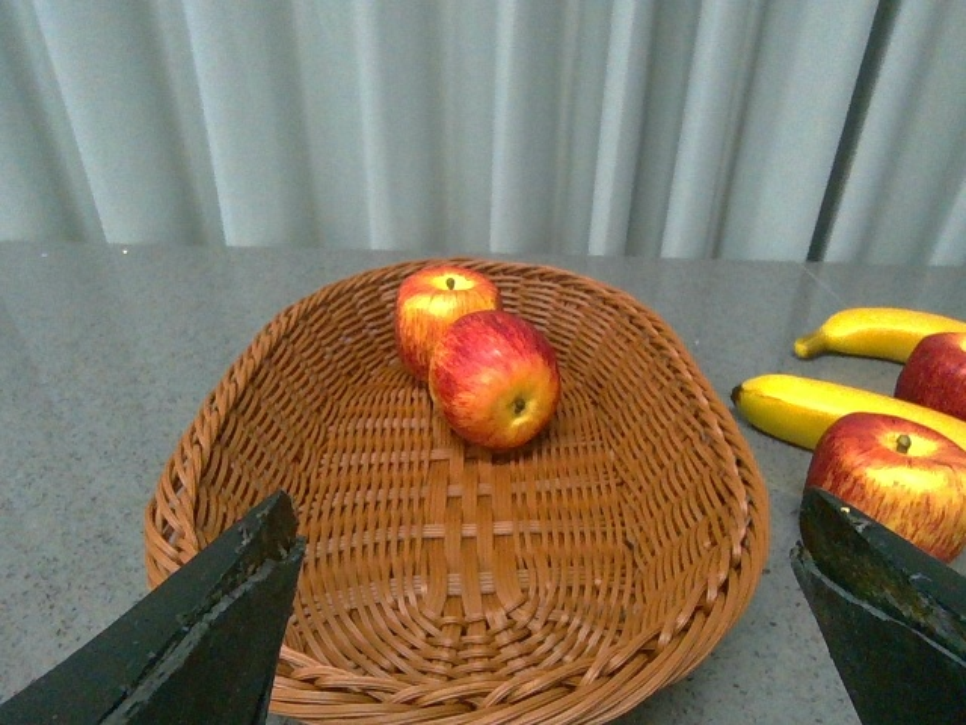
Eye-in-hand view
Question: From the jaws, how far left or right is the apple basket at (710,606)?
(a) right: 6.0 cm (b) left: 6.0 cm
Answer: a

Question: How far forward is the apple basket, measured from the fingertips along where the gripper points?
(a) 6.7 cm (b) 1.9 cm (c) 2.9 cm (d) 4.4 cm
Answer: d

